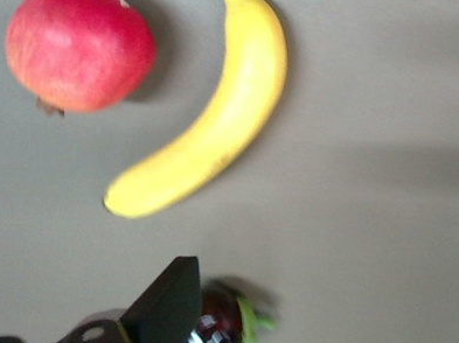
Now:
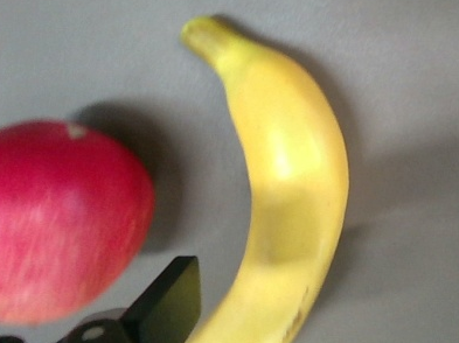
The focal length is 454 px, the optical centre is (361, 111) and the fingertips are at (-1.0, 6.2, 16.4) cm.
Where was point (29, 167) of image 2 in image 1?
[100, 13]
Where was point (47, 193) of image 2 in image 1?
[107, 31]
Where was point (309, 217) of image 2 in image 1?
[252, 103]
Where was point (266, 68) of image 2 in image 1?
[256, 8]
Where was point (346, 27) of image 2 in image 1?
[310, 2]
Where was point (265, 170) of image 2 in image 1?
[235, 68]
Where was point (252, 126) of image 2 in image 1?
[236, 40]
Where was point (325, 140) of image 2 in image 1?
[276, 63]
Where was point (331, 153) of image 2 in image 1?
[277, 73]
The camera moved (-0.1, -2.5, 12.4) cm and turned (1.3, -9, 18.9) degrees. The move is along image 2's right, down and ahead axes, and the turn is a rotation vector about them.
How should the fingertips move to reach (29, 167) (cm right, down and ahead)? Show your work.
Same point in image 1: (100, 13)
Lens distortion: small
Without the rotation = (100, 13) rotated by (-1.3, 9, -18.9) degrees = (173, 102)
Disparity in x = 173 - 29 = 144 px
Pixels from centre = 173 - 361 = -188 px
Depth = (focal length × move right - pixels from centre × move ahead) / disparity = (454 × (-0.1) - (-188) × 12.4) / 144 = (-45.4 - (-2331.2)) / 144 = 2285.8 / 144 = 15.9 cm
Right of the camera ≈ -11.8 cm
Down from the camera ≈ 2.0 cm
From the fingertips = (right, down, depth) - fingertips = (-11.8, 2.0, 15.9) - (-1.0, 6.2, 16.4) = (-10.8, -4.2, -0.5) cm
Between the fingers? no
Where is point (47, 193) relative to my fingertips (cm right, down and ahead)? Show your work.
Same point in image 1: (107, 31)
Lens distortion: small
Without the rotation = (107, 31) rotated by (-1.3, 9, -18.9) degrees = (184, 116)
Disparity in x = 184 - 47 = 137 px
Pixels from centre = 184 - 361 = -177 px
Depth = (focal length × move right - pixels from centre × move ahead) / disparity = (454 × (-0.1) - (-177) × 12.4) / 137 = (-45.4 - (-2194.8)) / 137 = 2149.4 / 137 = 15.7 cm
Right of the camera = (x - centre x) × depth / focal length = (47 - 361) × 15.7 / 454 = -10.9 cm
Down from the camera = (y - centre y) × depth / focal length = (193 - 111) × 15.7 / 454 = 2.8 cm
From the fingertips = (right, down, depth) - fingertips = (-10.9, 2.8, 15.7) - (-1.0, 6.2, 16.4) = (-9.9, -3.4, -0.7) cm
Between the fingers? no
